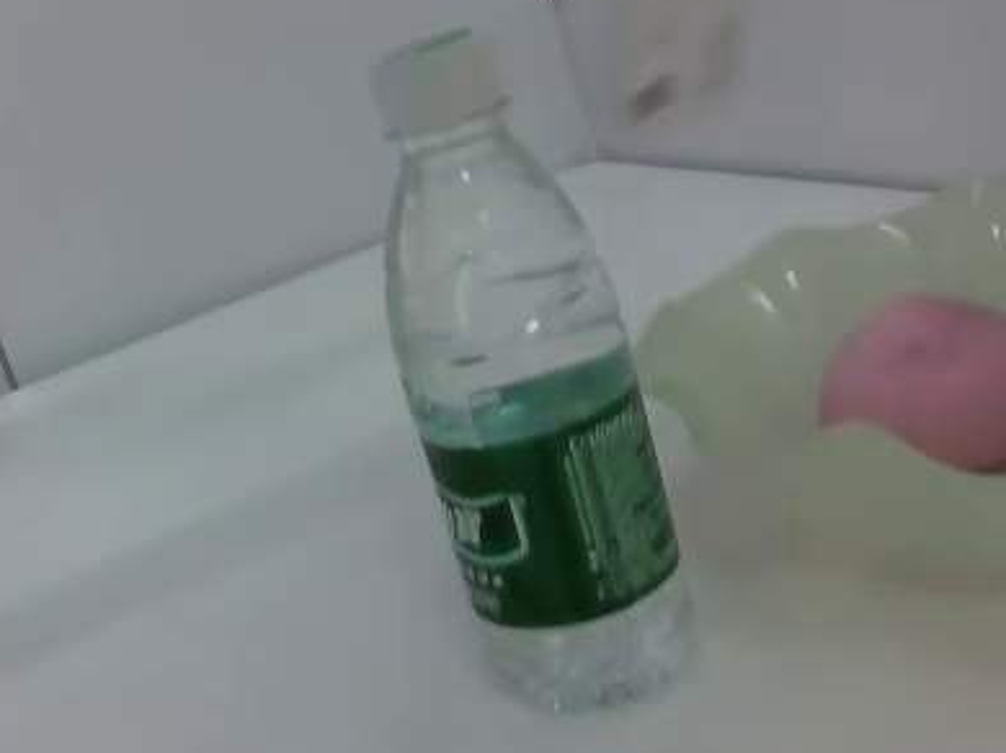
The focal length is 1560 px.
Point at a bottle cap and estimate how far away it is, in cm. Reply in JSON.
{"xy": [437, 83], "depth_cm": 37.2}
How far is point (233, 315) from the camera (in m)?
0.939
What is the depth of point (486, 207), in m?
0.383
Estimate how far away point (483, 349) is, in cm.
38.6
